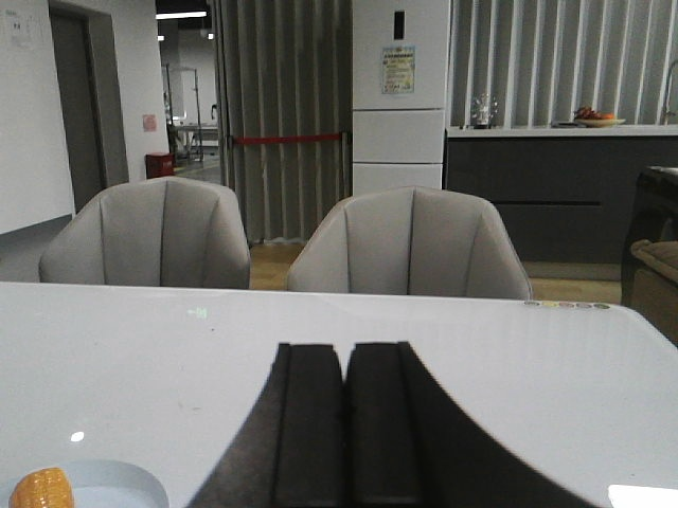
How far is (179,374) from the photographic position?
0.674 m

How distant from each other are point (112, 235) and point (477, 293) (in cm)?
86.5

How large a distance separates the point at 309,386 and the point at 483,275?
989 millimetres

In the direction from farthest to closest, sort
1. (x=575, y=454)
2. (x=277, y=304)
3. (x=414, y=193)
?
(x=414, y=193) → (x=277, y=304) → (x=575, y=454)

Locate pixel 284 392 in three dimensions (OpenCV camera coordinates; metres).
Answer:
(-0.009, 0.027, 0.092)

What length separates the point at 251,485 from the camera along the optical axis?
0.069 metres

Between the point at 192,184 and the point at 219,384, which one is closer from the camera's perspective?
the point at 219,384

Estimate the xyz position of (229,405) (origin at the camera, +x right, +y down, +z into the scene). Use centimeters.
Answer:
(-12.2, 18.8, 59.9)

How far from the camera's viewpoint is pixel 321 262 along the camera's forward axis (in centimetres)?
107.7

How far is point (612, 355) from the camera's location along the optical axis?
2.366 ft

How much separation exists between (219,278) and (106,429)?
657 mm

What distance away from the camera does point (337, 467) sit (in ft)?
0.245

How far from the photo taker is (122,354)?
28.72 inches

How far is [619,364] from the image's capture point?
0.694m

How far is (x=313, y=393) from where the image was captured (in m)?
0.092

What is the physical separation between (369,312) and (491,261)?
307mm

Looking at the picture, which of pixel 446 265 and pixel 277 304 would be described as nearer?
pixel 277 304

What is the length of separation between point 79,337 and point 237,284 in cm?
41.9

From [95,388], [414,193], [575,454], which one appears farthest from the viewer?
[414,193]

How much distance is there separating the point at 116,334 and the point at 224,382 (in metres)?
0.243

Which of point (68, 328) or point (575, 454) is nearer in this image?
point (575, 454)

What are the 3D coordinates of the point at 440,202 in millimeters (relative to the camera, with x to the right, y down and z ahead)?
(221, -83, 1102)

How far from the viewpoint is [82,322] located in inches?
33.24
